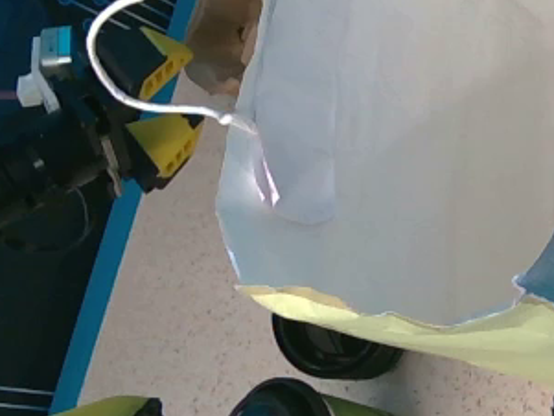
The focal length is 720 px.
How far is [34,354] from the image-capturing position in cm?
87.6

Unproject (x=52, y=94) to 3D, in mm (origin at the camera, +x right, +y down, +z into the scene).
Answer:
(-160, -82, 531)

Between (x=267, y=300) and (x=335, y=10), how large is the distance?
0.140 metres

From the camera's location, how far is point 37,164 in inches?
19.96

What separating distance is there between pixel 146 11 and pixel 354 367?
60.2 centimetres

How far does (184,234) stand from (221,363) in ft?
0.516

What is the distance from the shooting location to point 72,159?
0.518 m

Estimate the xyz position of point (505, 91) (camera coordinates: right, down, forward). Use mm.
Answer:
(126, -64, 384)

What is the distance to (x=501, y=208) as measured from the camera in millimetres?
370

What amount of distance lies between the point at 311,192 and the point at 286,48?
0.060m

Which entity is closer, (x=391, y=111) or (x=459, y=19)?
(x=391, y=111)

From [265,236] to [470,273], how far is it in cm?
12.5

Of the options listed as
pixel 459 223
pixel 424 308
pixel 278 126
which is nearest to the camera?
pixel 278 126

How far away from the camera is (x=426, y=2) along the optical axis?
0.347 metres

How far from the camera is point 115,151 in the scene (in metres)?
0.533

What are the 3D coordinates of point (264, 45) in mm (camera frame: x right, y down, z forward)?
(-5, -65, 284)

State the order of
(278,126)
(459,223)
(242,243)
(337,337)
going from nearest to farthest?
1. (242,243)
2. (278,126)
3. (459,223)
4. (337,337)

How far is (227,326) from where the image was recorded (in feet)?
2.192

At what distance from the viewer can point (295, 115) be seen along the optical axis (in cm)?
28.8

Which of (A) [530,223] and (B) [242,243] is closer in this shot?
(B) [242,243]

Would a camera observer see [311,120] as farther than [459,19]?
No

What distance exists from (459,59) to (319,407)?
208mm

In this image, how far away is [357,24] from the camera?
319 millimetres
